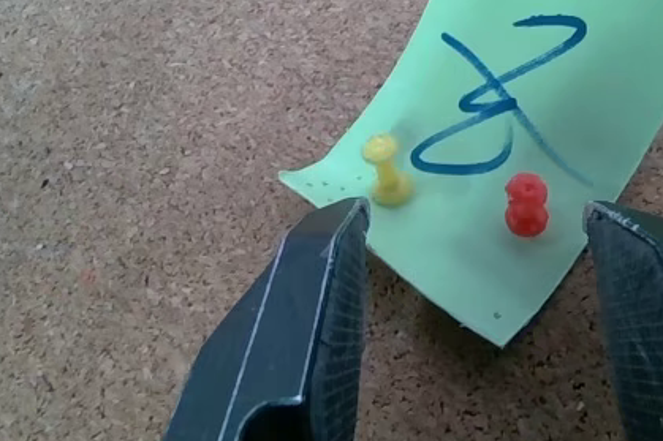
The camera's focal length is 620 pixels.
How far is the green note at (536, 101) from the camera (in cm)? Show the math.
Actual span ≈ 5.5 cm
Edges: (417, 30), (640, 163)
Span in pixels = sqrt((640 - 417)^2 + (163 - 30)^2) = 260 px
Depth = focal length * actual span / span in pixels = 620 * 5.5 / 260 = 13.1 cm
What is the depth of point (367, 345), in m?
0.110
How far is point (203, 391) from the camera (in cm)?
6.0
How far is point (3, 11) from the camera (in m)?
0.175
